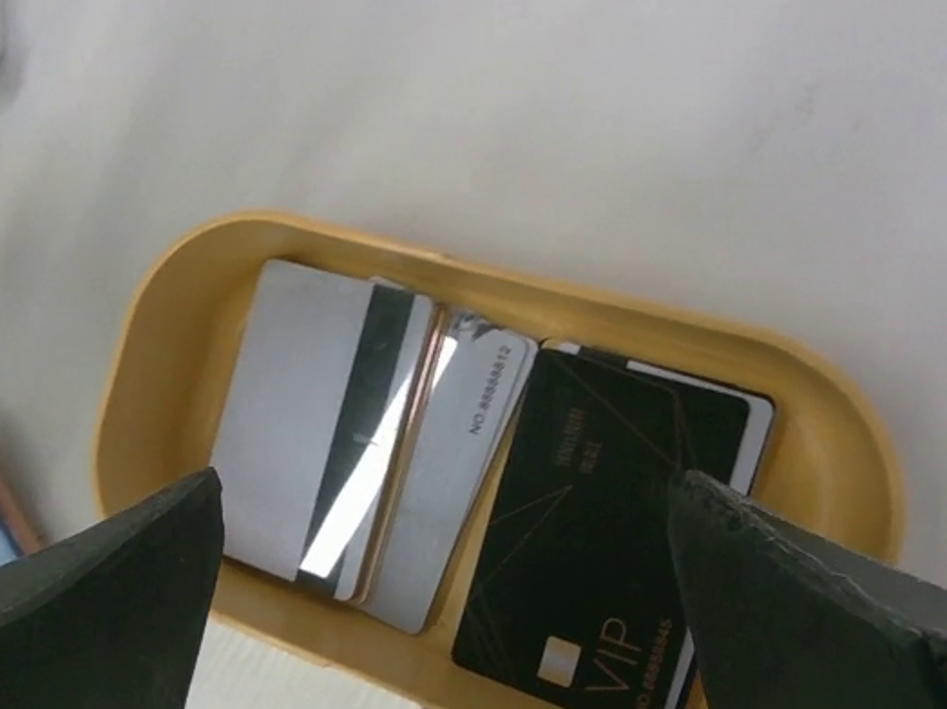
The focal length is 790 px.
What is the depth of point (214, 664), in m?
0.240
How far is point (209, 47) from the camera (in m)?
0.253
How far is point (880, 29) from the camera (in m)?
0.194
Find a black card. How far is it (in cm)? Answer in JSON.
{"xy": [574, 633], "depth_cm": 19.1}
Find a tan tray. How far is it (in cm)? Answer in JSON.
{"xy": [830, 476], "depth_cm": 18.6}
